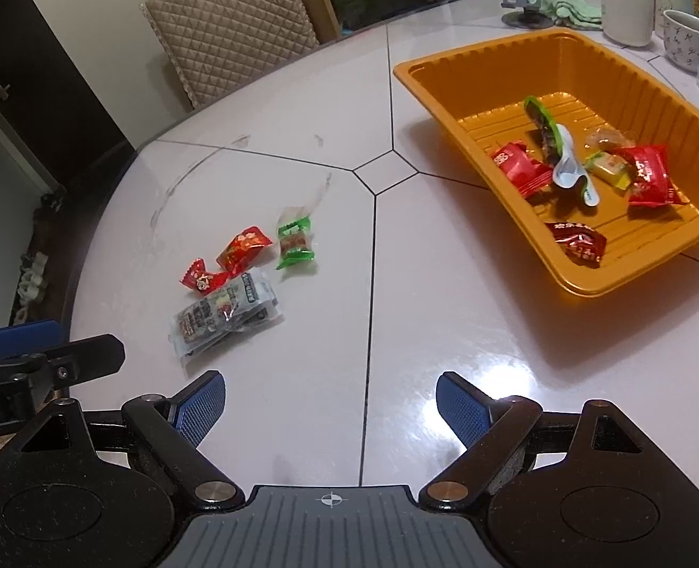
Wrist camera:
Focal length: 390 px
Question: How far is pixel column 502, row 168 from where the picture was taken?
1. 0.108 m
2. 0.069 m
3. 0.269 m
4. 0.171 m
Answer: 3.

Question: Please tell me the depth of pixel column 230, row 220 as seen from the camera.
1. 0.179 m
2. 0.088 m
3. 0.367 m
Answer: 3.

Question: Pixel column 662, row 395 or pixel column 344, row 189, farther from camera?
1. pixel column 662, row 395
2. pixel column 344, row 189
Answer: 2.

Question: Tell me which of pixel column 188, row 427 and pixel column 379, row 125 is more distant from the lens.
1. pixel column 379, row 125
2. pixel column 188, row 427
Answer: 1.

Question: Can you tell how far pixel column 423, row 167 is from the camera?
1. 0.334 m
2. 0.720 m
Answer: 1.

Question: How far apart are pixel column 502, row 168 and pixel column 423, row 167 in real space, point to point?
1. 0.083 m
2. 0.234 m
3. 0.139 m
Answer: 1.

